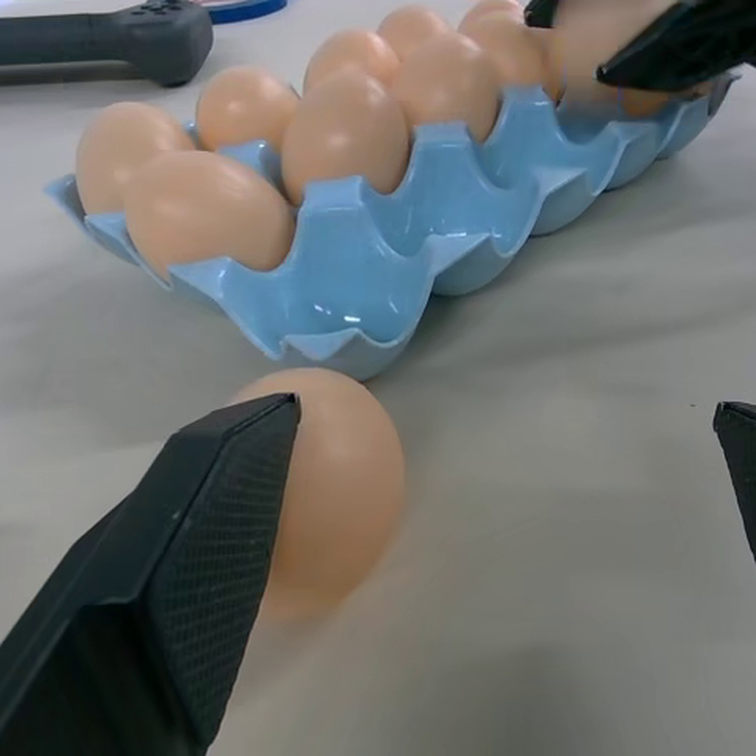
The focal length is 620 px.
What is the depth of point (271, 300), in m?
0.166
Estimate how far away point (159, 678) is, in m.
0.060
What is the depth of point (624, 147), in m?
0.215
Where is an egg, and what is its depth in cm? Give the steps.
Pixel: (128, 134)
Opposite edges: (78, 187), (166, 114)
Apparent span = √((166 − 78)² + (187 − 114)²) = 114 px
Physical span ≈ 3.5 cm
Depth = focal length × physical span ÷ apparent span = 620 × 3.5 ÷ 114 = 19.0 cm
